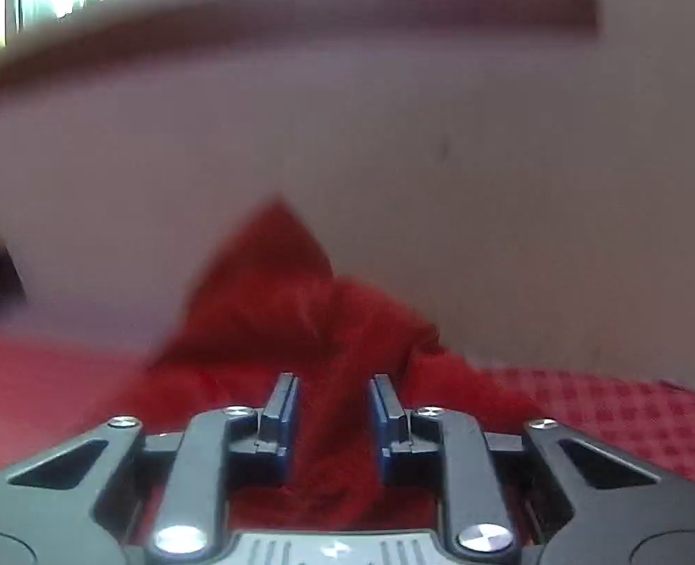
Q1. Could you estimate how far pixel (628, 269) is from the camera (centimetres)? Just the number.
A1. 44.6

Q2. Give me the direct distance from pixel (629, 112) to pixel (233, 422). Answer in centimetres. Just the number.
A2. 44.8

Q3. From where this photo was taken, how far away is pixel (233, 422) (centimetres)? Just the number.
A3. 9.3

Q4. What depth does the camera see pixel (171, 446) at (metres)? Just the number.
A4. 0.087

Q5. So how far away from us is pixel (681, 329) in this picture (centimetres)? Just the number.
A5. 44.5

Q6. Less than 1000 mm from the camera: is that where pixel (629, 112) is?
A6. yep

